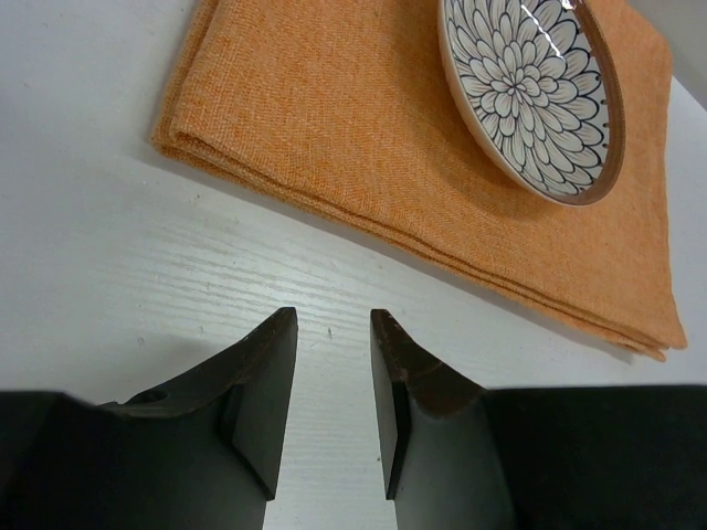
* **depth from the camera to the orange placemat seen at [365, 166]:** 9 in
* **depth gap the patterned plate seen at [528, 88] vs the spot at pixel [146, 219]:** 6 in
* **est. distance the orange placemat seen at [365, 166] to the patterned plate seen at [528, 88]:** 7 in
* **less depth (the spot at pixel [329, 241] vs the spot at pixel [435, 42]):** The spot at pixel [329, 241]
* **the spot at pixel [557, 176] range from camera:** 13 in
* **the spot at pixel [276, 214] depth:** 9 in
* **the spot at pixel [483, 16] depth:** 12 in
